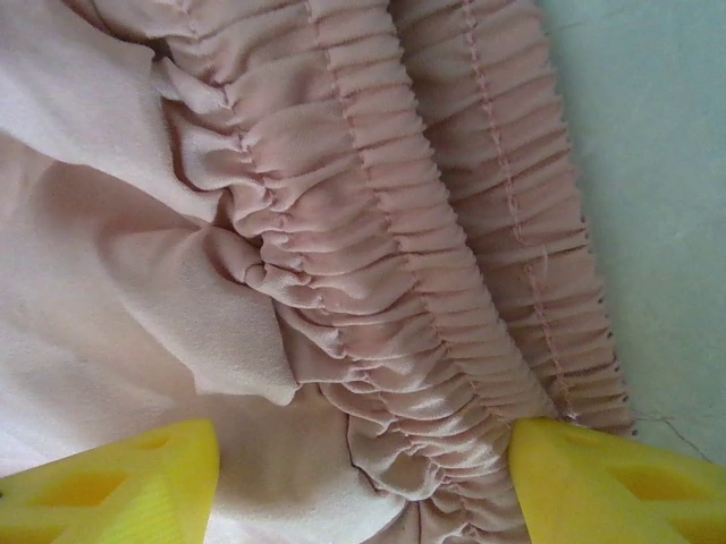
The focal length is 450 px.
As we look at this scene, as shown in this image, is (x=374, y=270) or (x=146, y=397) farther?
(x=146, y=397)

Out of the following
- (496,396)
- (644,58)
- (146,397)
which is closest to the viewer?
(644,58)

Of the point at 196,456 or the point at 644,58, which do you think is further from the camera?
the point at 196,456

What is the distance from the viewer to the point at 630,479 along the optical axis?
7.0 centimetres

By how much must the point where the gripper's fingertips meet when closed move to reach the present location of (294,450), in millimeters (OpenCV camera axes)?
(-15, 3, 3)

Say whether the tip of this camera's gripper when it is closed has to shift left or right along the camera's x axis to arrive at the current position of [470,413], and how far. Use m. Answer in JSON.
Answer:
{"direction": "right", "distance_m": 0.019}

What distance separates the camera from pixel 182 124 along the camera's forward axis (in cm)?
7.3

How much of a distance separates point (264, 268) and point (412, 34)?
0.04m

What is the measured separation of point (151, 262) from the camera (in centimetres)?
8.8

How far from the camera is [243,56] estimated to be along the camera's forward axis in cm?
6.4

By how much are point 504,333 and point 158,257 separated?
67 millimetres

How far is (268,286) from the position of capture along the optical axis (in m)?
0.08

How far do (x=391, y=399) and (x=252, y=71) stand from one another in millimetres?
60

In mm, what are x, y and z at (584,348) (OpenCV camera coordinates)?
(40, 13, 79)

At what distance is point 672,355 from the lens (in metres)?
0.08

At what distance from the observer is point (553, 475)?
75mm

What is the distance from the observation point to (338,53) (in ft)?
0.21

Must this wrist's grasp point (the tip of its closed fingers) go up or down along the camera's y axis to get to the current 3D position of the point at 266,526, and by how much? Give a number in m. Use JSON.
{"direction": "down", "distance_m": 0.021}

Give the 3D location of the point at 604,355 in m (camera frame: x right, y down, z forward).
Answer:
(0.044, 0.015, 0.079)

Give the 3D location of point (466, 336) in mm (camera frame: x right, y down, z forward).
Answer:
(19, 11, 76)

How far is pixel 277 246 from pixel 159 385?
5.3cm

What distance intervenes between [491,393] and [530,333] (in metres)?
0.01

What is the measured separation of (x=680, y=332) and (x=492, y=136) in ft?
0.15

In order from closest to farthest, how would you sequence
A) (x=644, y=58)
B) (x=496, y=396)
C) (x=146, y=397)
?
1. (x=644, y=58)
2. (x=496, y=396)
3. (x=146, y=397)

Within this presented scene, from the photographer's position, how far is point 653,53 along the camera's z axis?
0.06 metres

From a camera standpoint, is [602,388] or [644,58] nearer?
[644,58]

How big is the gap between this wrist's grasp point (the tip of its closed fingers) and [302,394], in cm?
1.7
